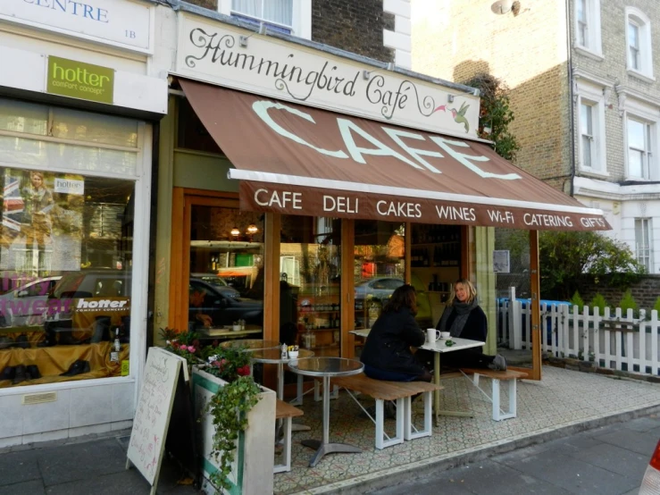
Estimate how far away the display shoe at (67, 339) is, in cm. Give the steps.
Opposite edges: (57, 341), (80, 341)
Physical span parallel to the image plane ≈ 24.2 cm
Span in the image = 80 - 57 = 23 px
Focal length ≈ 500 px
Distance = focal length · physical span / span in the image = 500 · 24.2 / 23 = 526.1 cm
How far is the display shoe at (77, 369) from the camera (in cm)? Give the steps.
Opposite edges: (60, 374), (90, 366)
Physical span parallel to the image plane ≈ 32.0 cm
Span in the image = √((90 - 60)² + (374 - 366)²) = 31 px
Distance = focal length · physical span / span in the image = 500 · 32.0 / 31 = 516.1 cm
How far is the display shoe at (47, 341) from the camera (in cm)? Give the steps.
Opposite edges: (37, 343), (58, 343)
Physical span parallel to the image plane ≈ 21.1 cm
Span in the image = 58 - 37 = 21 px
Distance = focal length · physical span / span in the image = 500 · 21.1 / 21 = 502.4 cm
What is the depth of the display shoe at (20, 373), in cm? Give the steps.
Opposite edges: (19, 364), (19, 383)
Physical span parallel to the image plane ≈ 18.3 cm
Span in the image = 383 - 364 = 19 px
Distance = focal length · physical span / span in the image = 500 · 18.3 / 19 = 481.6 cm
